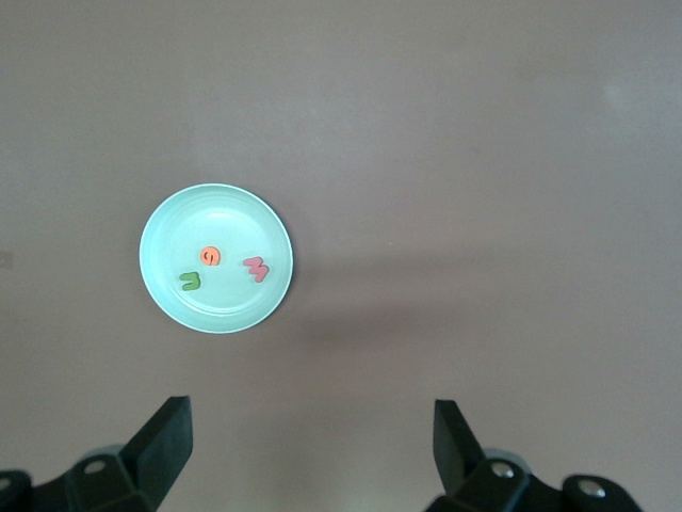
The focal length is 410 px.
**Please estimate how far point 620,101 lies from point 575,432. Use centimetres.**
47.5 centimetres

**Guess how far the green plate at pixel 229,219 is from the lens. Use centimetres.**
54.8 centimetres

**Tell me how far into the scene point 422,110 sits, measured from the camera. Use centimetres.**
53.7 centimetres

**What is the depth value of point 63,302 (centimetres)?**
56.7 centimetres

